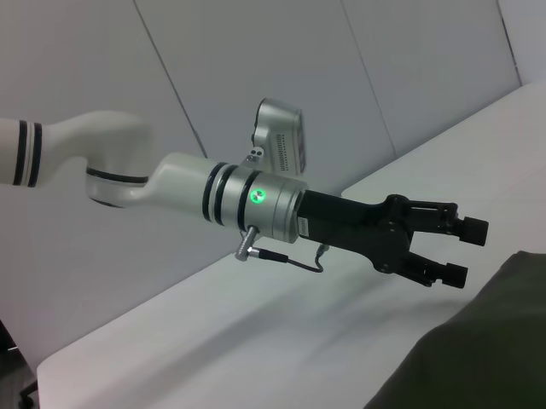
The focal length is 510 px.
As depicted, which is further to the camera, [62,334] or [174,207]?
[62,334]

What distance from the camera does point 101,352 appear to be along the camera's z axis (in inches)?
29.12

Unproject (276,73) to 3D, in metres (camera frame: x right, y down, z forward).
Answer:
(-0.002, -0.244, 0.952)

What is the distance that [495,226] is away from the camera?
0.59 m

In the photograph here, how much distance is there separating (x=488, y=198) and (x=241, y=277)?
36.6 centimetres

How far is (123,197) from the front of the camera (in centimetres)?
51.0

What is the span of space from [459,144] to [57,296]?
75.1cm

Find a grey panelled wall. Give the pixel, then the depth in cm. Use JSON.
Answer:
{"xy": [341, 67], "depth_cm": 101.4}

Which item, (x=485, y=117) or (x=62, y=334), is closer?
(x=62, y=334)

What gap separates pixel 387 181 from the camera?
3.106 ft

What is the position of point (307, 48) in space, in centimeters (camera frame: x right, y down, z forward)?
(5.6, -29.7, 97.7)

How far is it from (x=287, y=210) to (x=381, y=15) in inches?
28.53

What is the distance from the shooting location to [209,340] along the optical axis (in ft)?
2.05

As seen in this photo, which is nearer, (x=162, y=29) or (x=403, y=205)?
(x=403, y=205)

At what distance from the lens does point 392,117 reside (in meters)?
1.08

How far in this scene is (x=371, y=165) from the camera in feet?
3.48

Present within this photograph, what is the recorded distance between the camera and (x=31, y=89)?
2.538 feet

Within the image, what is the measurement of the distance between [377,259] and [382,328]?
0.07m

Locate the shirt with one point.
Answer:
(478, 349)
